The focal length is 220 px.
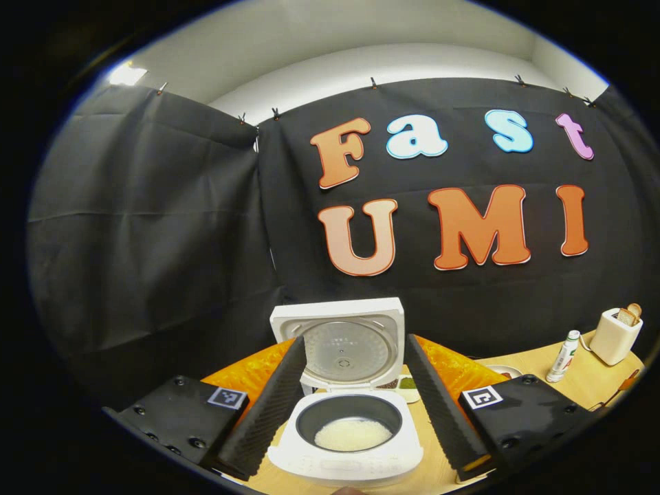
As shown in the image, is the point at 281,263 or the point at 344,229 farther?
the point at 281,263

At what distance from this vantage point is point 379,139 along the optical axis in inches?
31.10

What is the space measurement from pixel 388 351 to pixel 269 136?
118.6cm

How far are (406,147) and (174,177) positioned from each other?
0.867 m

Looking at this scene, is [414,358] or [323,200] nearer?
[414,358]

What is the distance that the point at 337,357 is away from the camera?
0.375m

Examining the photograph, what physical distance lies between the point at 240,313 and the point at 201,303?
0.196 m

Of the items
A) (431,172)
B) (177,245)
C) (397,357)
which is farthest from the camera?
(431,172)

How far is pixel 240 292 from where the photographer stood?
0.812 m

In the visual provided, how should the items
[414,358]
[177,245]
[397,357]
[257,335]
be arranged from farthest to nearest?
[257,335]
[177,245]
[397,357]
[414,358]

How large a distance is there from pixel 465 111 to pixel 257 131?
41.76 inches

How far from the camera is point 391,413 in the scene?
0.840ft

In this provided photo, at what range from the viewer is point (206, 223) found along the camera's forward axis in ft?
2.324

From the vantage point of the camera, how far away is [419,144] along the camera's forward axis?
71.4cm

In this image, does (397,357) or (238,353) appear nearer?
(397,357)

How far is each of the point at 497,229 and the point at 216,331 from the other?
106.5cm

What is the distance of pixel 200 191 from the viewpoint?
27.42 inches

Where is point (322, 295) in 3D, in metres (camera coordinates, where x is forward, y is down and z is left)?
(0.961, 0.245, 0.038)

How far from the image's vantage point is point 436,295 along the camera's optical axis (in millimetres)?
700

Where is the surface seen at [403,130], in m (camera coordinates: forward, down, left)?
(0.740, -0.541, -0.284)

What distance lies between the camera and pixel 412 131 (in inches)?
28.47

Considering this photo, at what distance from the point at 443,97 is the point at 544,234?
2.506 ft

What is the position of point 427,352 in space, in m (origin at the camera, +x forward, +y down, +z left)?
(0.110, 0.073, -0.057)
